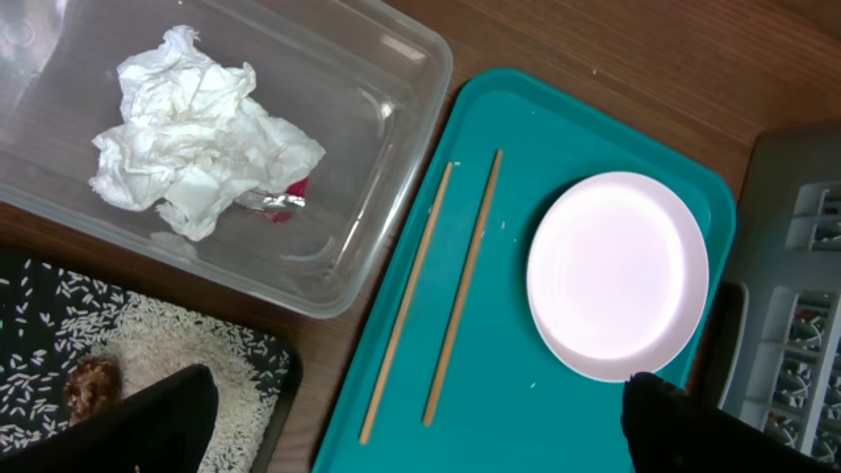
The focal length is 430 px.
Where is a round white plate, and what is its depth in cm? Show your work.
Location: (618, 277)
Edges: (617, 172), (617, 381)
Apparent size = 381 - 172 = 209 px
Actual size ≈ 18.7 cm
Distance from the camera = focal length · actual size / apparent size = 430 · 18.7 / 209 = 38.5 cm
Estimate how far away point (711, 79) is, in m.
0.426
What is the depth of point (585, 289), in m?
0.387
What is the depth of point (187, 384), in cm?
8.4
